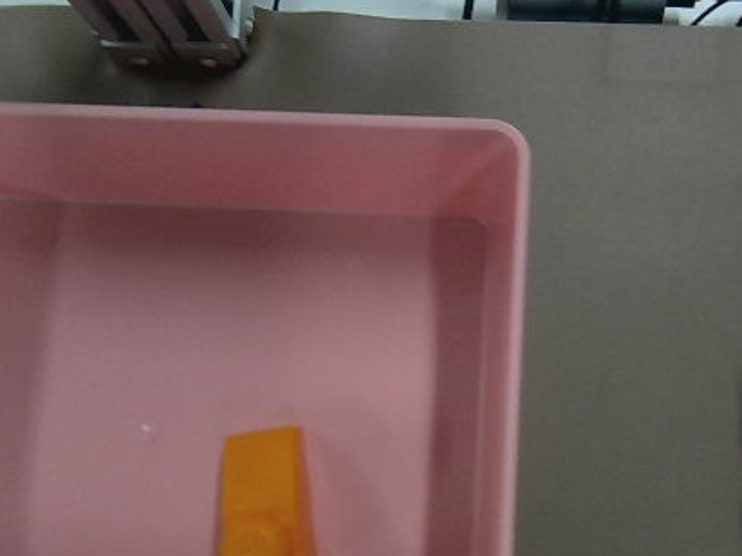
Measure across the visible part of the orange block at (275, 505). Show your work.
Actual size ≈ 3.6 cm
Edge pixels: (219, 513), (307, 502)
Size in the image = √((307 − 219)² + (513 − 502)²) = 89 px
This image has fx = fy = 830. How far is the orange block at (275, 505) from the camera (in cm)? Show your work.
Depth = focal length × actual size / size in the image = 830 × 3.6 / 89 = 33.6 cm
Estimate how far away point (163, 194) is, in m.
0.390
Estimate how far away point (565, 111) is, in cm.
41.3
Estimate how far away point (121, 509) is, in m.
0.383
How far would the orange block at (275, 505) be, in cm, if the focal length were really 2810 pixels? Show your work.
Depth = focal length × actual size / size in the image = 2810 × 3.6 / 89 = 113.7 cm
